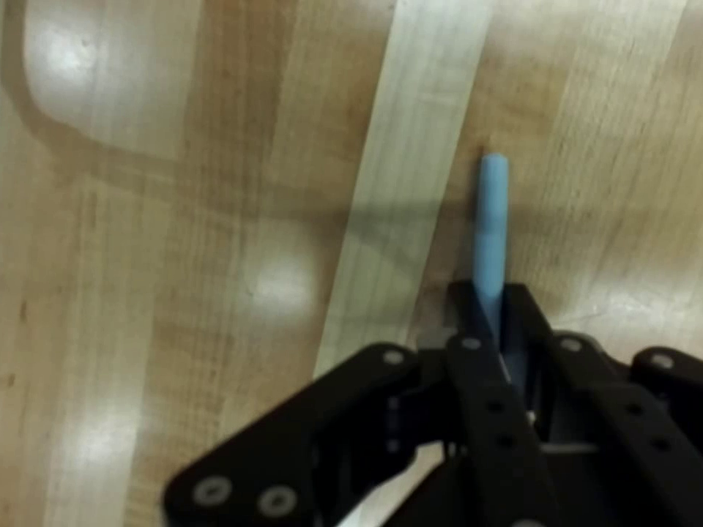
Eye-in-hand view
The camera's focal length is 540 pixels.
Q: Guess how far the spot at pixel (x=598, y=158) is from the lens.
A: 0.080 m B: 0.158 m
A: B: 0.158 m
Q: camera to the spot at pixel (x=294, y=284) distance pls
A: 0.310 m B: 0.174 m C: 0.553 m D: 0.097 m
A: B: 0.174 m
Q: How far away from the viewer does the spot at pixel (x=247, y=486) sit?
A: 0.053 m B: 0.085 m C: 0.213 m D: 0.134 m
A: B: 0.085 m
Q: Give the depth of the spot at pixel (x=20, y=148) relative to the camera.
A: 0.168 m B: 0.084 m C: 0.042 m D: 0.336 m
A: A: 0.168 m
